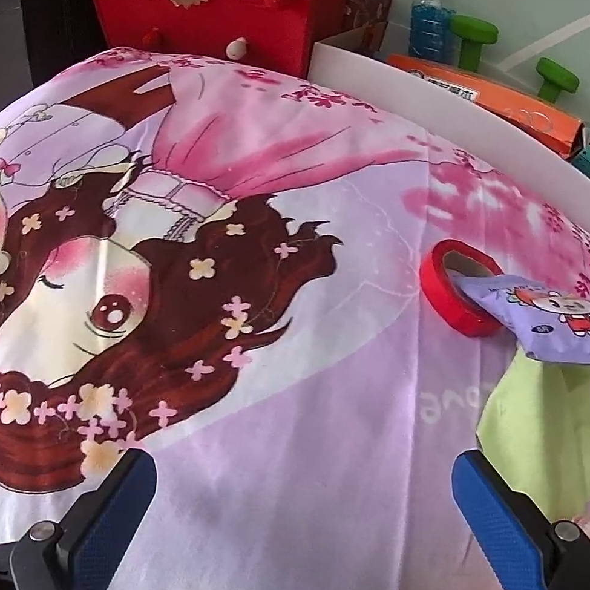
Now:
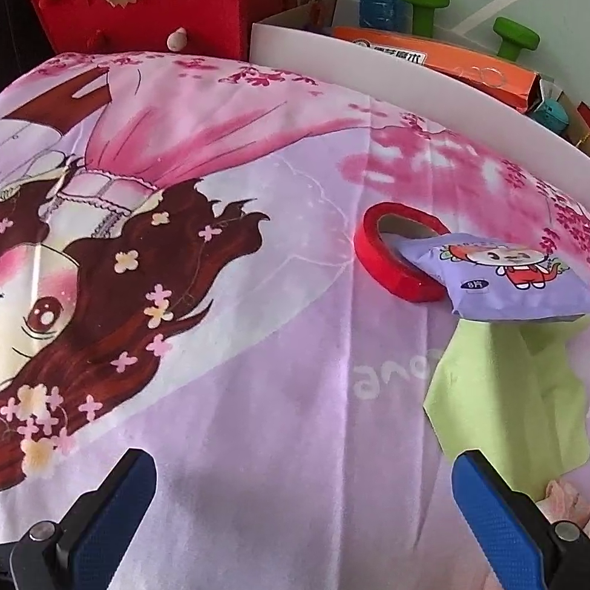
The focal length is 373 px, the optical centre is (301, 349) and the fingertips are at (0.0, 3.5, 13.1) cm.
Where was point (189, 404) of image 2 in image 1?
[269, 418]
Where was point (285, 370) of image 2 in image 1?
[360, 392]
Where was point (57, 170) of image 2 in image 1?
[122, 165]
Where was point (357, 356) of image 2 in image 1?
[422, 383]
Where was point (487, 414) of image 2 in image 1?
[532, 445]
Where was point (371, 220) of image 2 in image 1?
[438, 256]
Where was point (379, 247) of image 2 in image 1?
[445, 282]
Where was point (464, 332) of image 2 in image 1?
[517, 368]
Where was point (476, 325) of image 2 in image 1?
[532, 364]
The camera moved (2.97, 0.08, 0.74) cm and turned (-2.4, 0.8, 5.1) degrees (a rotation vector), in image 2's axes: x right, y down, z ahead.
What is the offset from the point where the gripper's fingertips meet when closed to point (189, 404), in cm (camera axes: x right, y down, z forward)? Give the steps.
In image 1: (269, 418)
Lens distortion: small
Without the rotation = (269, 418) rotated by (2.4, -0.8, -5.1) degrees = (270, 405)
Disparity in x = 270 - 189 = 81 px
Pixels from centre = 270 - 301 = -31 px
Depth = (focal length × move right - pixels from centre × move ahead) / disparity = (373 × 2.97 - (-31) × 0.74) / 81 = (1107.81 - (-22.94)) / 81 = 1130.75 / 81 = 14.0 cm
Right of the camera ≈ -4.4 cm
Down from the camera ≈ 2.1 cm
From the fingertips = (right, down, depth) - fingertips = (-4.4, 2.1, 14.0) - (0.0, 3.5, 13.1) = (-4.4, -1.4, 0.9) cm
Would closing now pinch that exact spot? maybe
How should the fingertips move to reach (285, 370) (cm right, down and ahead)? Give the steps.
In image 1: (360, 392)
Lens distortion: small
Without the rotation = (360, 392) rotated by (2.4, -0.8, -5.1) degrees = (357, 371)
Disparity in x = 357 - 285 = 72 px
Pixels from centre = 357 - 301 = 56 px
Depth = (focal length × move right - pixels from centre × move ahead) / disparity = (373 × 2.97 - 56 × 0.74) / 72 = (1107.81 - 41.44) / 72 = 1066.37 / 72 = 14.8 cm
Right of the camera = (x - centre x) × depth / focal length = (285 - 301) × 14.8 / 373 = -0.6 cm
Down from the camera = (y - centre y) × depth / focal length = (370 - 349) × 14.8 / 373 = 0.8 cm
From the fingertips = (right, down, depth) - fingertips = (-0.6, 0.8, 14.8) - (0.0, 3.5, 13.1) = (-0.6, -2.7, 1.7) cm
Would closing now pinch that exact spot? no
